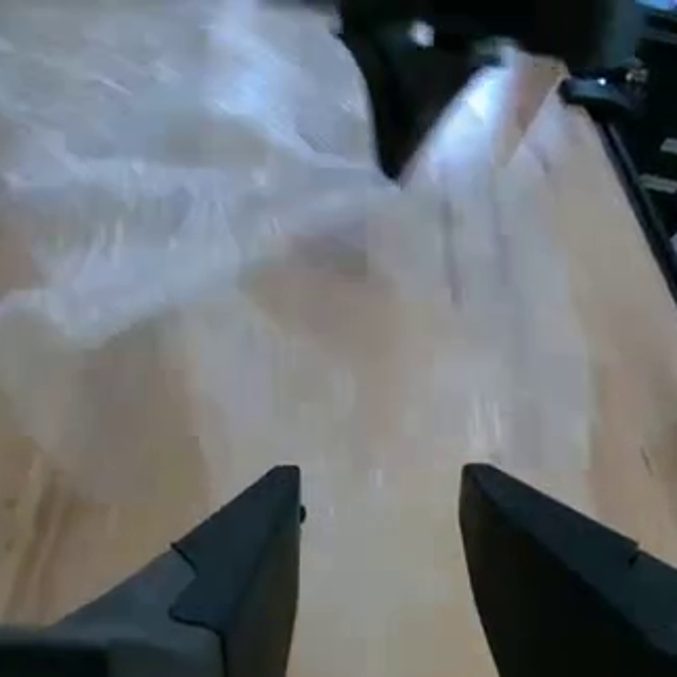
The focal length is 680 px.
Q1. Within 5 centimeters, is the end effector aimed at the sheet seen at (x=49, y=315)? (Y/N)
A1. N

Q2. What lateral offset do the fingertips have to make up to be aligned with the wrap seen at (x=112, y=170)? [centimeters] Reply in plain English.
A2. Laterally, the wrap seen at (x=112, y=170) lies away from the gripper tips by 11.2 centimeters to the left.

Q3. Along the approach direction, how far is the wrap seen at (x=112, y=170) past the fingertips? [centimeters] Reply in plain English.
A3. The forward offset of the wrap seen at (x=112, y=170) from the gripper's fingertips along the approach axis is 27.3 centimeters.

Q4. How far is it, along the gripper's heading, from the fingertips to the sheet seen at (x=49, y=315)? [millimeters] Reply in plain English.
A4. Only counting the approach direction, the sheet seen at (x=49, y=315) is forward of the fingertip plane by 182 millimeters.

